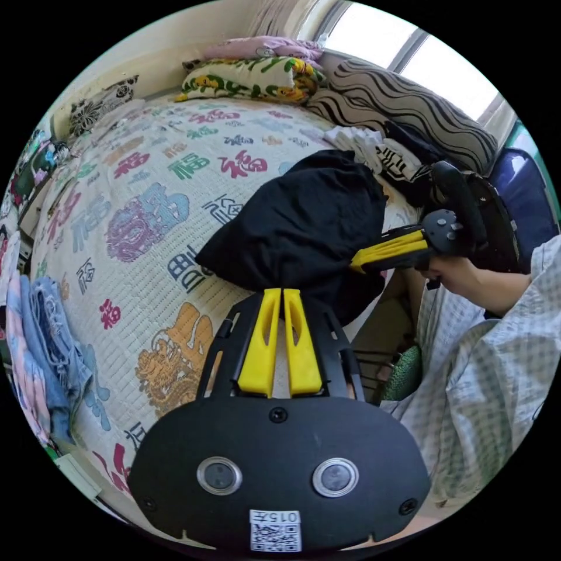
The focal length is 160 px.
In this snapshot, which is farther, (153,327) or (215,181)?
(215,181)

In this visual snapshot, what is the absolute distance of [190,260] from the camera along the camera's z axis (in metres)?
0.27

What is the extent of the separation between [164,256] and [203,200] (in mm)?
153

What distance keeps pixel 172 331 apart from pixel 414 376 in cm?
55.7

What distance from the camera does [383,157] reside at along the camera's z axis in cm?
48.7

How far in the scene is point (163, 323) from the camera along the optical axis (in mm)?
232

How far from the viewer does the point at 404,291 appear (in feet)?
1.68

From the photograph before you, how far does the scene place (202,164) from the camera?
1.128ft

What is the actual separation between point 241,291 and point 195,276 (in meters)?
0.09

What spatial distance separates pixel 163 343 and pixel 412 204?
1.00 meters

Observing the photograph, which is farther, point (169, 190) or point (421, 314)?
point (421, 314)

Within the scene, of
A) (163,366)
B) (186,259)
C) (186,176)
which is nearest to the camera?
(163,366)

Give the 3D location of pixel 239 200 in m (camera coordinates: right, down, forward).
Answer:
(-0.099, -0.194, 0.332)

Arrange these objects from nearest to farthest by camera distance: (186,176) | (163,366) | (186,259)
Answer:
1. (163,366)
2. (186,259)
3. (186,176)

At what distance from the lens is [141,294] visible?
0.757 feet

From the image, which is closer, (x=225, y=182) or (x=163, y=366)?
(x=163, y=366)

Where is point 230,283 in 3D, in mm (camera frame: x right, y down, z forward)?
(-92, -5, 278)

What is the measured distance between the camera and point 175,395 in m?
0.20

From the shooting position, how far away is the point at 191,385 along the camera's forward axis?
21.4 centimetres

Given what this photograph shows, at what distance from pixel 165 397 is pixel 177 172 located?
51.4 cm

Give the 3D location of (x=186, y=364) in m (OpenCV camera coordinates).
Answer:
(-0.159, 0.126, 0.222)

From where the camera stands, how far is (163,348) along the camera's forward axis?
0.22m

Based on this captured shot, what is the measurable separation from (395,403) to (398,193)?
800 millimetres
